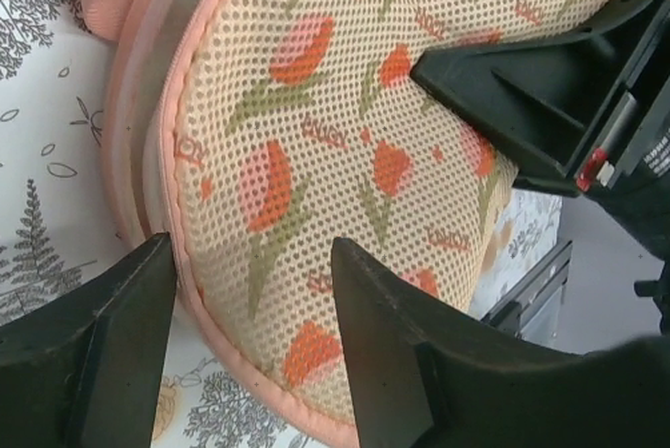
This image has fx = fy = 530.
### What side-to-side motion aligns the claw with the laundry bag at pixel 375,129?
Right by 4.4 centimetres.

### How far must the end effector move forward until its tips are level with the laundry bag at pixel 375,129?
5.8 centimetres.

